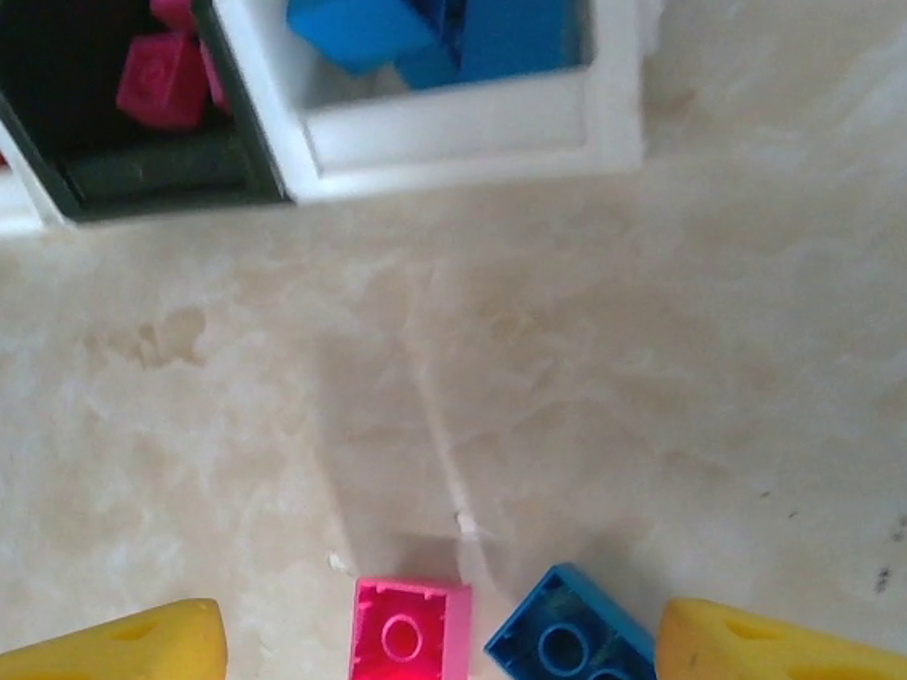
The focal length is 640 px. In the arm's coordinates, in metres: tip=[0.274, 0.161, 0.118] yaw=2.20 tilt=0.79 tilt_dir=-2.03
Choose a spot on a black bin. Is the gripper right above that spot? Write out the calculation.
Black bin: pixel (49, 57)
Going straight down, the gripper lands at: (578, 588)
Offset right in the image ≈ -0.193 m
Offset up in the image ≈ 0.205 m
Image right, in the arm's axes = (cos(yaw), sin(yaw)) = (cos(2.20), sin(2.20)) = (-0.589, 0.808)
Image up, in the arm's axes = (-sin(yaw), cos(yaw)) = (-0.808, -0.589)
Move = offset right · image right + offset up · image up = -0.193 · (-0.589, 0.808) + 0.205 · (-0.808, -0.589) = (-0.052, -0.277) m
New position = tip + move = (0.274, 0.161) + (-0.052, -0.277) = (0.222, -0.116) m
Distance to move = √((-0.052)² + (-0.277)²) = 0.282 m
Lined up (within 0.02 m)? 0.282 ≥ 0.02, so no
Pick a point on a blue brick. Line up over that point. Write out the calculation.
Blue brick: pixel (571, 647)
Going straight down, the gripper lands at: (578, 588)
Offset right in the image ≈ -0.003 m
Offset up in the image ≈ -0.015 m
Image right, in the arm's axes = (cos(yaw), sin(yaw)) = (cos(2.20), sin(2.20)) = (-0.589, 0.808)
Image up, in the arm's axes = (-sin(yaw), cos(yaw)) = (-0.808, -0.589)
Move = offset right · image right + offset up · image up = -0.003 · (-0.589, 0.808) + (-0.015) · (-0.808, -0.589) = (0.014, 0.006) m
New position = tip + move = (0.274, 0.161) + (0.014, 0.006) = (0.288, 0.167) m
Distance to move = √(0.014² + 0.006²) = 0.015 m
Lined up before moving (within 0.02 m)? 0.015 < 0.02, so yes
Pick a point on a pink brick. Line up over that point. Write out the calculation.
Pink brick: pixel (164, 87)
Going straight down, the gripper lands at: (578, 588)
Offset right in the image ≈ -0.167 m
Offset up in the image ≈ 0.207 m
Image right, in the arm's axes = (cos(yaw), sin(yaw)) = (cos(2.20), sin(2.20)) = (-0.589, 0.808)
Image up, in the arm's axes = (-sin(yaw), cos(yaw)) = (-0.808, -0.589)
Move = offset right · image right + offset up · image up = -0.167 · (-0.589, 0.808) + 0.207 · (-0.808, -0.589) = (-0.069, -0.257) m
New position = tip + move = (0.274, 0.161) + (-0.069, -0.257) = (0.205, -0.096) m
Distance to move = √((-0.069)² + (-0.257)²) = 0.266 m
Lined up before moving (within 0.02 m)? 0.266 ≥ 0.02, so no
